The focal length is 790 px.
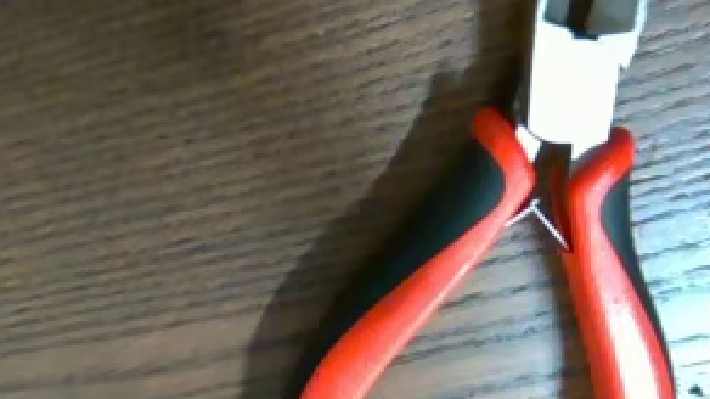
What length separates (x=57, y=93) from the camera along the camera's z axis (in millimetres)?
124

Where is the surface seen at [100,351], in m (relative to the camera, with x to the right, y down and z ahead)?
(-0.047, 0.028, 0.140)

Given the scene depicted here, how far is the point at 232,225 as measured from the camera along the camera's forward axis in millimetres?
134

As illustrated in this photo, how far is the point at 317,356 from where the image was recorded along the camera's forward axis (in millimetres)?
133

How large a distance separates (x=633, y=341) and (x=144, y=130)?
0.283ft

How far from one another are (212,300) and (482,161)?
0.052 metres

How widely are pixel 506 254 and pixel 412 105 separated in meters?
0.031

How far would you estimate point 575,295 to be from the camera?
13.6 cm

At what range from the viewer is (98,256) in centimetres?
13.4

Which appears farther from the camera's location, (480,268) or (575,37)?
(480,268)

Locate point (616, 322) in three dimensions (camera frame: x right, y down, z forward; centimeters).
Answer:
(4.1, 2.0, 13.2)

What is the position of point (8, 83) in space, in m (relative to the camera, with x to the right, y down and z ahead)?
(-0.056, -0.019, 0.123)

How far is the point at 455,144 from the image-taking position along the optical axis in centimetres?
13.3

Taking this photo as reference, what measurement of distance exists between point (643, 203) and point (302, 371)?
0.206 feet

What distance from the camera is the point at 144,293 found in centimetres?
13.7

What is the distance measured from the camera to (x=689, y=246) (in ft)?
0.464

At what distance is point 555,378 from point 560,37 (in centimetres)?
6.3

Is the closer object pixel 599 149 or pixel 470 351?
pixel 599 149

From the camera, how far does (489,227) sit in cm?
12.4

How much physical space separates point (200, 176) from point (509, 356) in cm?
6.4
